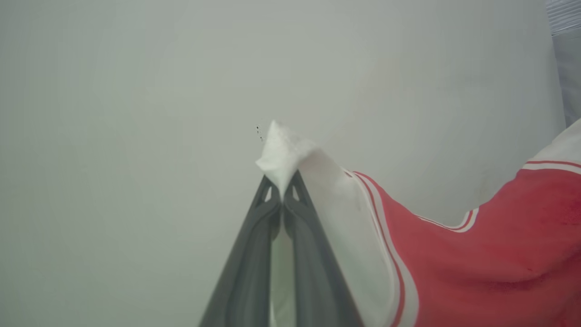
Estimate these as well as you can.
<question>How far away does the spot at pixel [207, 14] sit from the point where this was shot (centimetres)?</question>
<answer>around 41.3 cm</answer>
<question>In the actual world, the spot at pixel [150, 41] is how far from the spot at pixel [207, 14] (centimetres)?</question>
<answer>around 11.5 cm</answer>
<question>Estimate the true distance between the spot at pixel [170, 17] and the spot at pixel [189, 15]. (in centimetres)</question>
<answer>around 3.5 cm</answer>
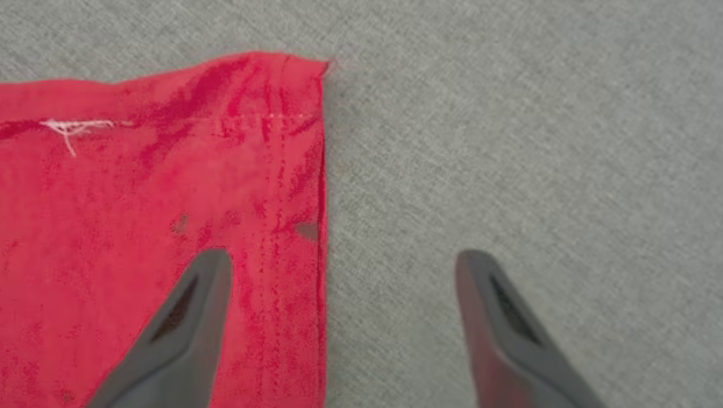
<question>How far away does the spot at pixel [508, 75] sit from the point where this was shot (centimetres)?</question>
<answer>around 20.7 cm</answer>
<question>In the actual world, the spot at pixel [553, 8] is how far from the spot at pixel [508, 75] (centimetres)?</question>
<answer>around 3.4 cm</answer>
<question>Estimate the true distance between the spot at pixel [309, 328] and the spot at pixel [525, 352]. (in centimetres)</question>
<answer>around 10.4 cm</answer>
